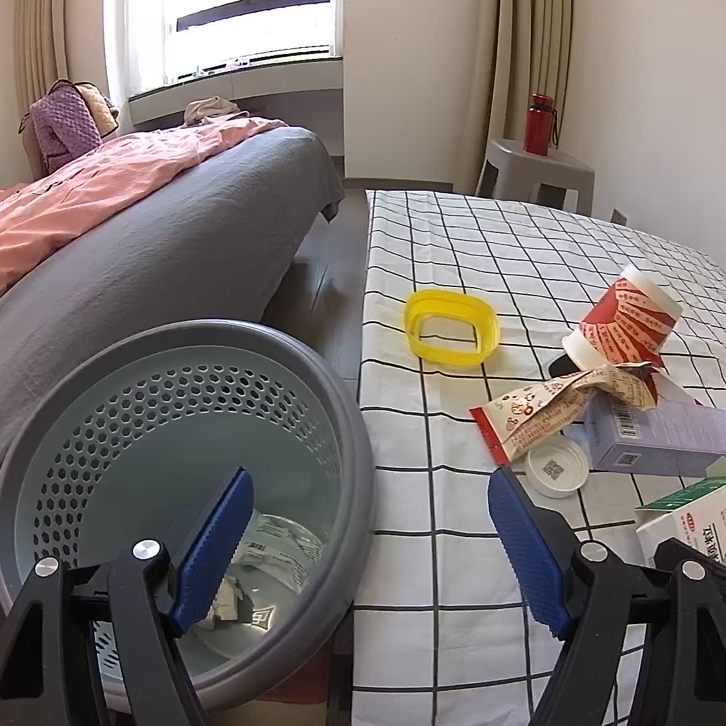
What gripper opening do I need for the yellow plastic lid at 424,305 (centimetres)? 7.3
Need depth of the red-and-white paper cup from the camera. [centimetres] 20.2
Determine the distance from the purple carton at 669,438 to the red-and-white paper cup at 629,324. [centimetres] 7.8
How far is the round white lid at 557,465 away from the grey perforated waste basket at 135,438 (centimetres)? 33.6
